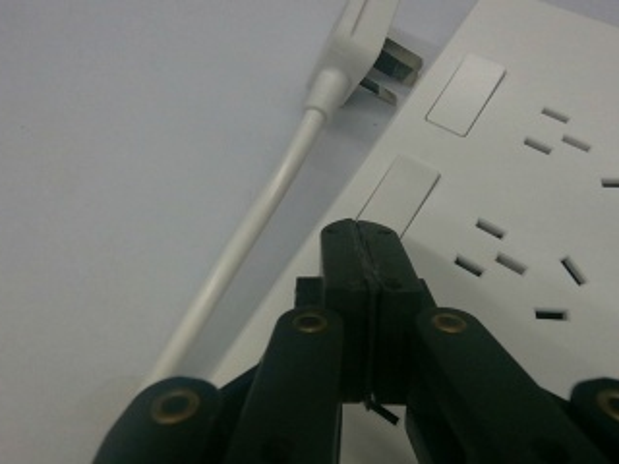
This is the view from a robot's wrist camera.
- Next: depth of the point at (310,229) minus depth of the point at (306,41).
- Roughly -0.033 metres
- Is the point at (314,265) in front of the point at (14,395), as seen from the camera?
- Yes
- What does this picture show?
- A closed black gripper is over a white power strip with switches and sockets, and a white plug with its cord lies beside it on a pale surface.
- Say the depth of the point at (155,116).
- Roughly 0.177 metres
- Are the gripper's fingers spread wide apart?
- No, the gripper's fingers are closed together.
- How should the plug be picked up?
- Grip it by its solid white body rather than pulling on the cord or pinching the metal prongs.
